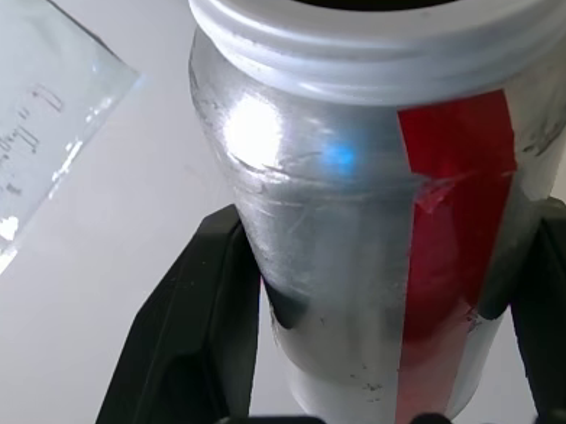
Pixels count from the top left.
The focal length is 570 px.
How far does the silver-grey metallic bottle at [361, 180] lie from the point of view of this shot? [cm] roughly 6.4 cm
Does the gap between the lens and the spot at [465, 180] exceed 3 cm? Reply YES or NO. YES
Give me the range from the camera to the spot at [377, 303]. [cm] roughly 8.2 cm
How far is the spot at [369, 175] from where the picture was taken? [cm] roughly 6.3 cm
